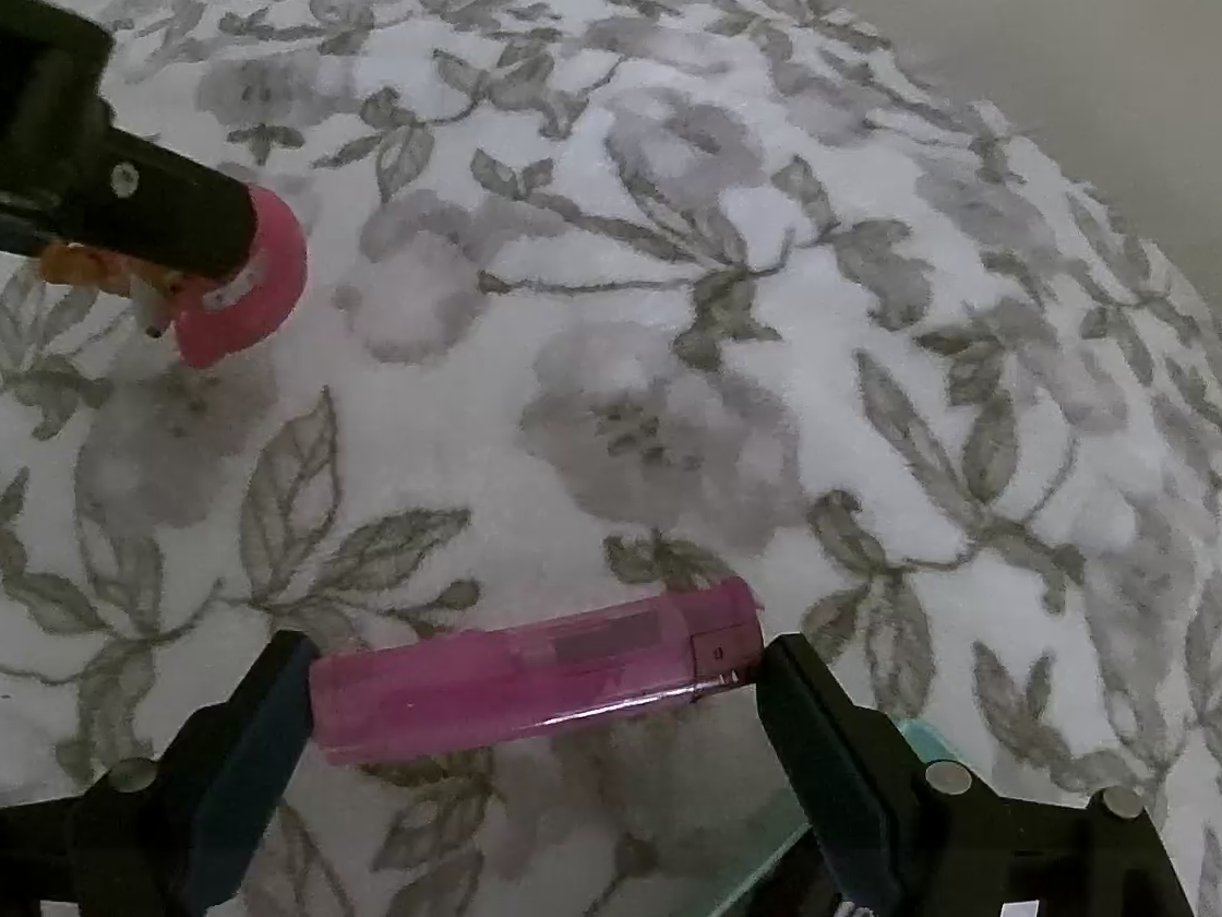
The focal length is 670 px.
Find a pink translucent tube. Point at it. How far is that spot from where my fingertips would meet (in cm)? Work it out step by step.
Where the fingertips would meet: pixel (538, 642), depth ≈ 12.9 cm
Pink translucent tube: pixel (480, 686), depth ≈ 10.5 cm
Ahead = object depth − fingertip depth = 10.5 − 12.9 = -2.4 cm
Right of the fingertips ≈ -1.0 cm
Down from the fingertips ≈ 0.1 cm
Distance = √(ahead² + right² + down²) = √((-2.4)² + (-1.0)² + 0.1²) = 2.6 cm
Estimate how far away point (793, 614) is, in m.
0.144
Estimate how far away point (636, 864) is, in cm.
12.1
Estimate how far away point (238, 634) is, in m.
0.140
